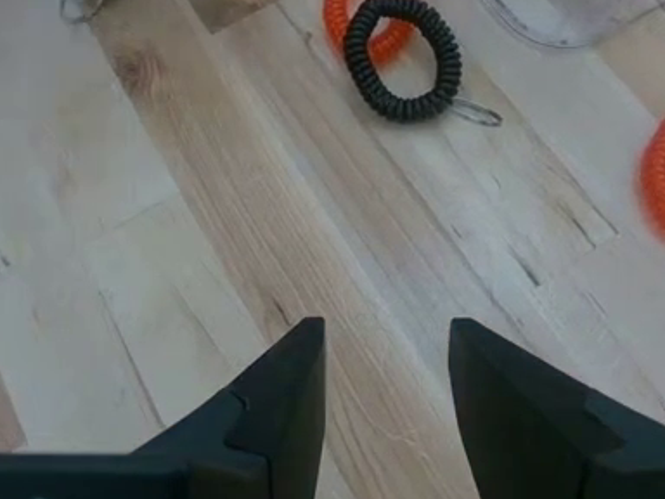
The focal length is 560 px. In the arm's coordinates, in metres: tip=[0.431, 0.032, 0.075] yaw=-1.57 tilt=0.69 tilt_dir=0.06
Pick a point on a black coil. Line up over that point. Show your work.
Black coil: at (399, 6)
Going straight down, the gripper lands at: (377, 377)
Offset right in the image ≈ 0.011 m
Offset up in the image ≈ 0.142 m
Image right, in the arm's axes = (cos(yaw), sin(yaw)) = (cos(-1.57), sin(-1.57)) = (0.001, -1.000)
Image up, in the arm's axes = (-sin(yaw), cos(yaw)) = (1.000, 0.001)
Move = offset right × image right + offset up × image up = 0.011 × (0.001, -1.000) + 0.142 × (1.000, 0.001) = (0.142, -0.011) m
Goal = tip + move = (0.431, 0.032) + (0.142, -0.011) = (0.573, 0.021) m
Distance to move = √(0.142² + (-0.011)²) = 0.142 m
Lined up before the move (within 0.02 m)? 0.142 ≥ 0.02, so no
